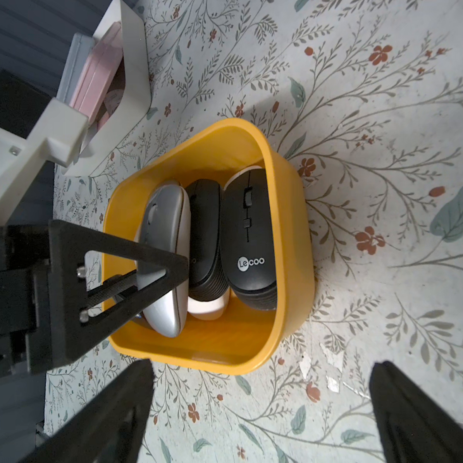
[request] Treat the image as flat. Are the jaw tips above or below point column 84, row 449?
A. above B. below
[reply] A.
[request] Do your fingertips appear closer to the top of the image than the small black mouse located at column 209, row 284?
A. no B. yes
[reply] A.
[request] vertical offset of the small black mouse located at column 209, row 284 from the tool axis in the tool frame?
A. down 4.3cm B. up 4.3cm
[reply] A.
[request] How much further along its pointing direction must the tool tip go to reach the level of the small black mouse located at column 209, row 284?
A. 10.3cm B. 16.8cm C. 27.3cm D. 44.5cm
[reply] A.
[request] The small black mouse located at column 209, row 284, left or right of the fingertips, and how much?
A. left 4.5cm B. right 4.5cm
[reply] A.
